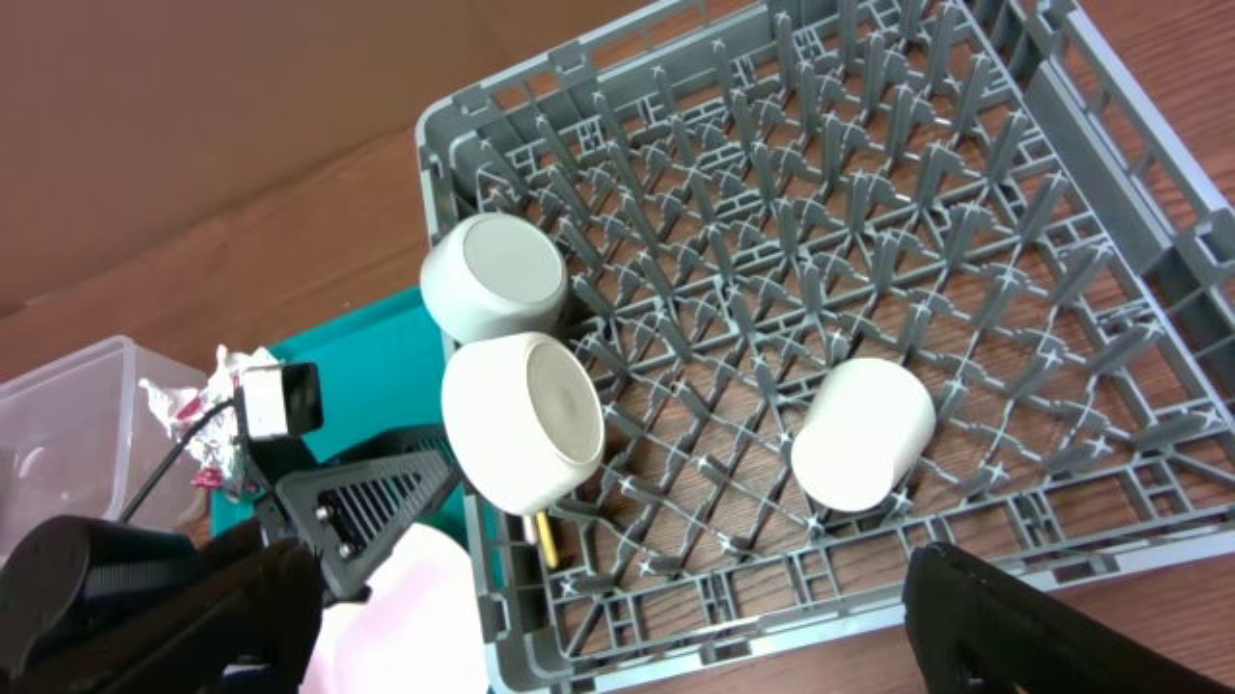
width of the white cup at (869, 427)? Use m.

About 0.063 m

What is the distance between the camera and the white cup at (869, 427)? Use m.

About 0.346 m

